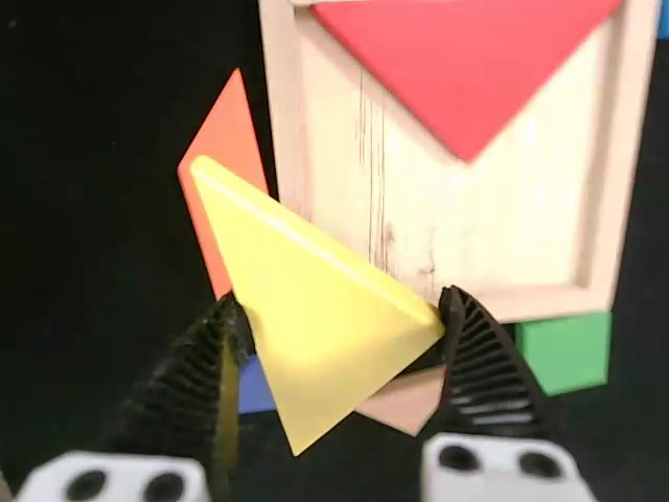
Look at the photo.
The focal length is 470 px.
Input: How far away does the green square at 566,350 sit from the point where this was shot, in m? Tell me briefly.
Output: The green square at 566,350 is at a depth of 0.191 metres.
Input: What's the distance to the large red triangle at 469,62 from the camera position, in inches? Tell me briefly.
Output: The large red triangle at 469,62 lies at roughly 5.7 inches from the camera.
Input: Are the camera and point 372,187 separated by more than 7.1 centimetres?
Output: yes
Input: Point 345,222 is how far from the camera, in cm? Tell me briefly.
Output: Point 345,222 has a depth from the camera of 16.2 centimetres.
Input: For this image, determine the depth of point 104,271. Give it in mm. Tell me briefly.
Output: The z-distance from the camera to point 104,271 is 167 millimetres.
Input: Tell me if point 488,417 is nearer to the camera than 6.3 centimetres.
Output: no
